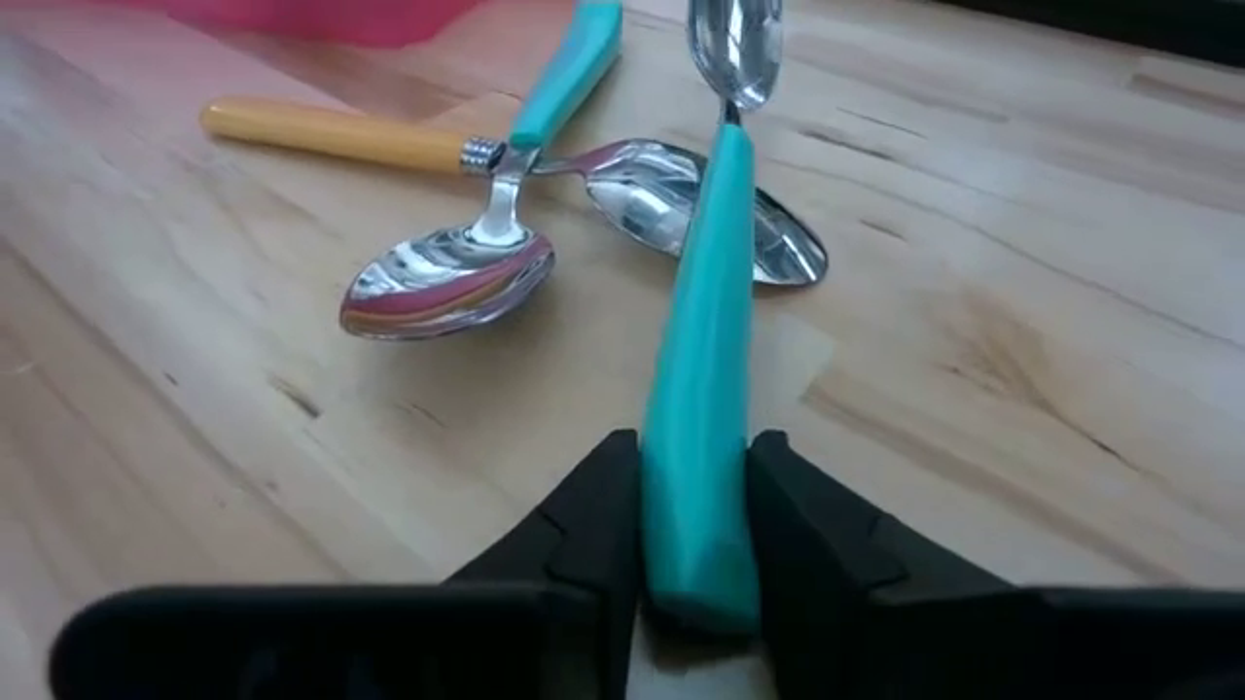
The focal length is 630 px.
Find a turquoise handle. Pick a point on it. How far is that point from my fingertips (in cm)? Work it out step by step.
Where the fingertips would meet: at (690, 461), depth ≈ 10.9 cm
Turquoise handle: at (695, 350), depth ≈ 10.0 cm
Ahead = object depth - fingertip depth = 10.0 - 10.9 = -0.9 cm
Right of the fingertips ≈ 0.0 cm
Down from the fingertips ≈ -1.9 cm
Distance = √(ahead² + right² + down²) = √((-0.9)² + 0.0² + (-1.9)²) = 2.1 cm
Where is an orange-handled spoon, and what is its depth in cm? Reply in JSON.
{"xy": [370, 137], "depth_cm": 16.4}
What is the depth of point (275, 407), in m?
0.11
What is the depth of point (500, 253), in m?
0.12
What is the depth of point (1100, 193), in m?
0.16
